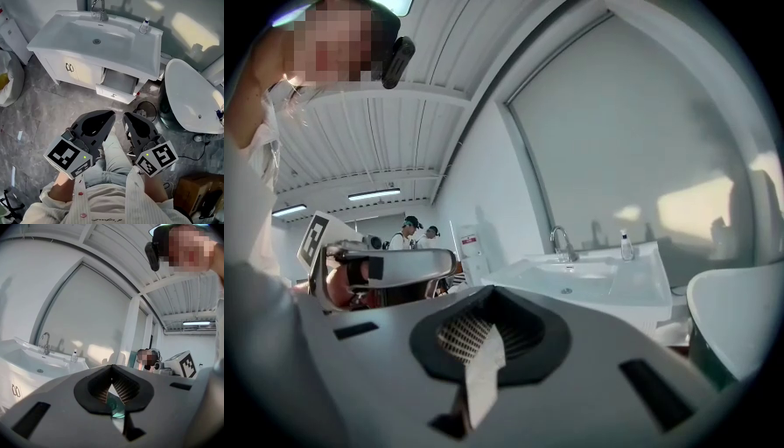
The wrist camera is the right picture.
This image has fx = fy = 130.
**Depth ordering question: point (444, 142) in front of the basin at pixel (583, 280) relative to the camera? Answer in JSON.**
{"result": false}

**Depth ordering question: point (439, 139) in front of point (486, 139) relative to the camera? Answer in JSON.**
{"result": false}

**Depth ordering question: point (604, 190) in front of point (415, 157) relative to the camera? Answer in JSON.**
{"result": true}

**Depth ordering question: point (450, 200) in front of point (597, 166) relative to the camera? Answer in JSON.**
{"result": false}

**what is distance between the basin at pixel (583, 280) and point (439, 139)
[m] A rough figure will do. Answer in JSON.**
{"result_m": 2.7}

